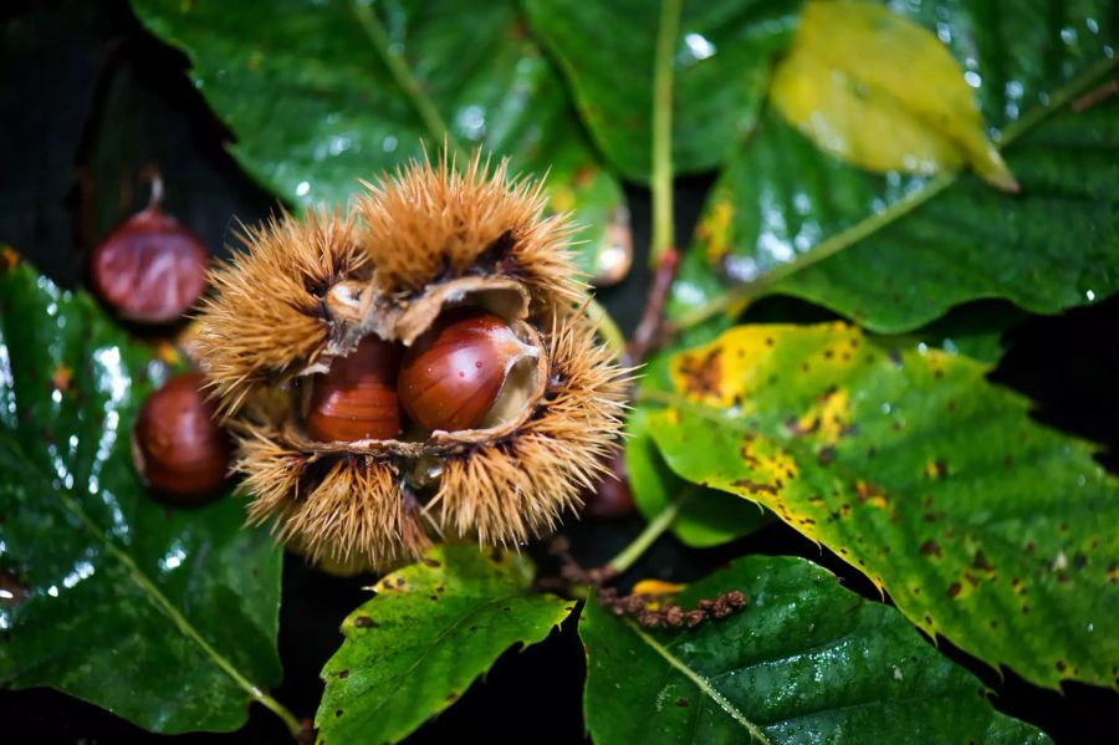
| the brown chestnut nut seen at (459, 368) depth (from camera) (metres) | 0.222 |
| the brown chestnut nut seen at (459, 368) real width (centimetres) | 2.3 |
